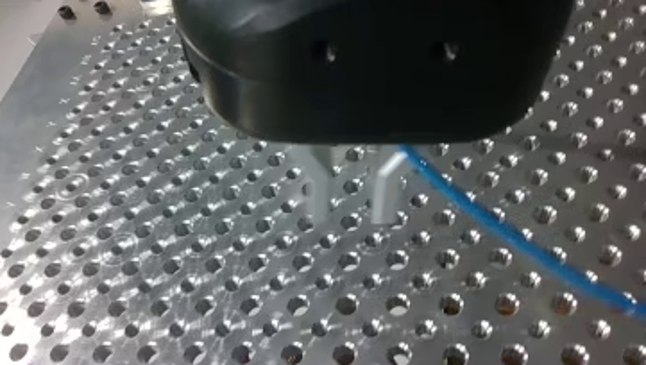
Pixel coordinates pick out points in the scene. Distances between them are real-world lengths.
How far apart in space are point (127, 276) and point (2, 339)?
0.058m

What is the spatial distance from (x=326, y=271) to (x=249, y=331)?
0.040 m

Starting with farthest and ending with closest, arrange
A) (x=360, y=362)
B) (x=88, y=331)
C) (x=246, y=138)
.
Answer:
(x=246, y=138) → (x=88, y=331) → (x=360, y=362)

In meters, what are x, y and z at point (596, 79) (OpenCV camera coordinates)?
(0.134, -0.050, 0.270)

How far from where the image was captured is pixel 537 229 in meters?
0.224

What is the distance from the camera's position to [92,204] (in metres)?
0.276

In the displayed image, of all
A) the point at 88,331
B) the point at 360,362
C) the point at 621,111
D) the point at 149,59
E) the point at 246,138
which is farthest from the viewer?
the point at 149,59

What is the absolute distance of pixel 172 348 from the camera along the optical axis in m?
0.219

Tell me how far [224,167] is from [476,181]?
0.124 meters

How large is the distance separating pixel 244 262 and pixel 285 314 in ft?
0.107

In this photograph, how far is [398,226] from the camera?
23.6cm

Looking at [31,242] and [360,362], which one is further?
[31,242]

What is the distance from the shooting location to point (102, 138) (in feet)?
1.008

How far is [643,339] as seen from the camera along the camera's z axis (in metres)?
0.191

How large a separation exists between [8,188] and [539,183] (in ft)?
0.892

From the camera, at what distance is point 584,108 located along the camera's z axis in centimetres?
26.0

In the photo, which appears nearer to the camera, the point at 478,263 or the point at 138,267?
the point at 478,263

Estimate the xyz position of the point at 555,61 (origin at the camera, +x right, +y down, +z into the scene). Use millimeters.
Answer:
(119, -62, 282)

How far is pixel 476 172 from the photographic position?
24.8 centimetres

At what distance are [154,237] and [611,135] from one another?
8.45 inches

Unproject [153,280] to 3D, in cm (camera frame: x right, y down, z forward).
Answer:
(-7.6, 4.4, 24.2)

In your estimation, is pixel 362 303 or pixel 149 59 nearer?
pixel 362 303

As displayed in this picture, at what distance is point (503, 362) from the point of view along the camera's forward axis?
19.5 cm
